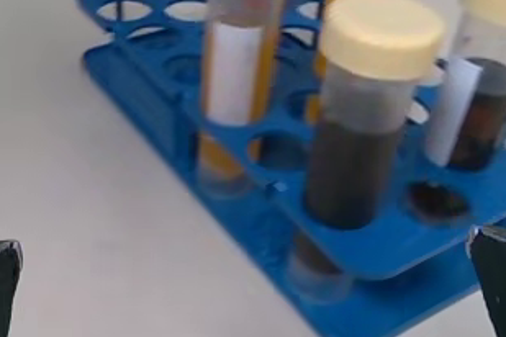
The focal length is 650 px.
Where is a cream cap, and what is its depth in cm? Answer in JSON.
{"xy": [379, 35], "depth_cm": 18.2}
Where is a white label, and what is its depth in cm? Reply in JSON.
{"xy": [462, 72], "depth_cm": 23.5}
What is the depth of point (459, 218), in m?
0.235
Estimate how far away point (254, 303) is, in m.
0.261
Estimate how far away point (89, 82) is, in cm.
37.4
